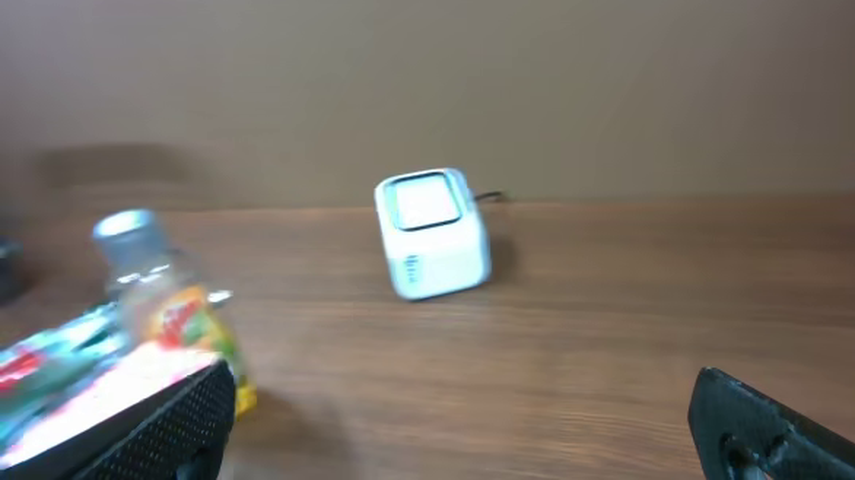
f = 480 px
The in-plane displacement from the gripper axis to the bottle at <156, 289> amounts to 8 in to the left and 4 in down.
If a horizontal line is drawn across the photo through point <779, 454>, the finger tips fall above it.
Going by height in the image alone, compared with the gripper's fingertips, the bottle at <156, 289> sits higher.
